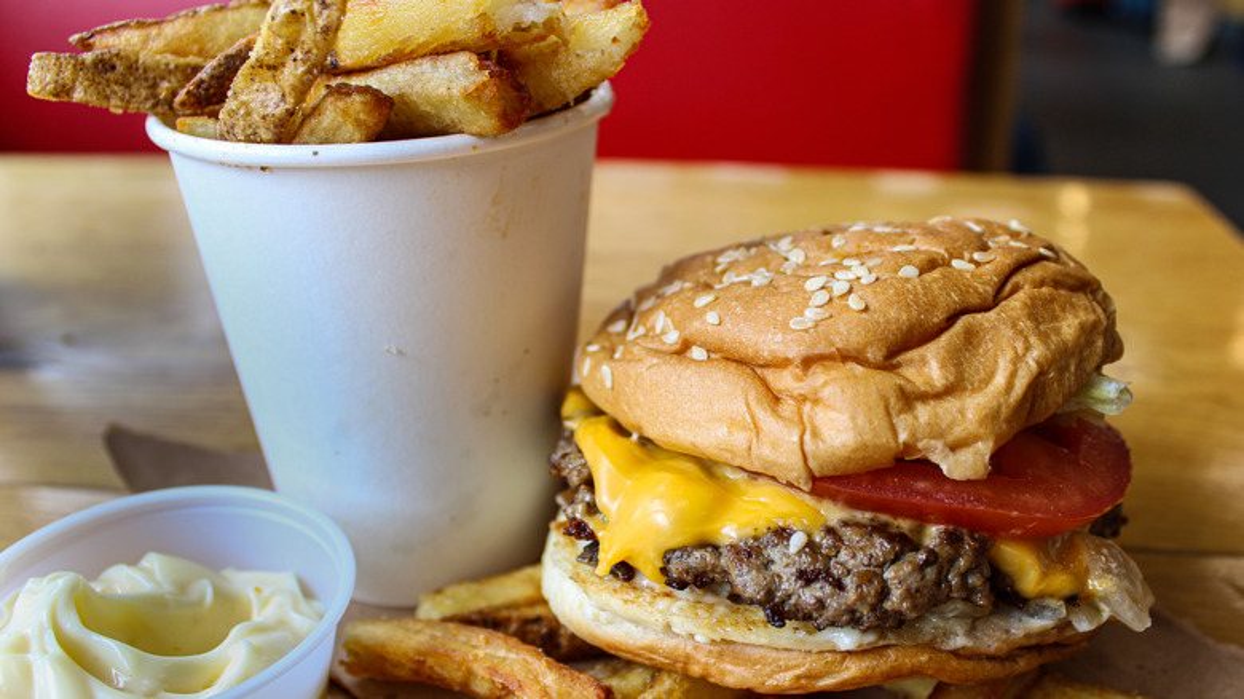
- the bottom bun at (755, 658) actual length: 103 mm
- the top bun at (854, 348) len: 102 mm
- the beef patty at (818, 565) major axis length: 101 mm
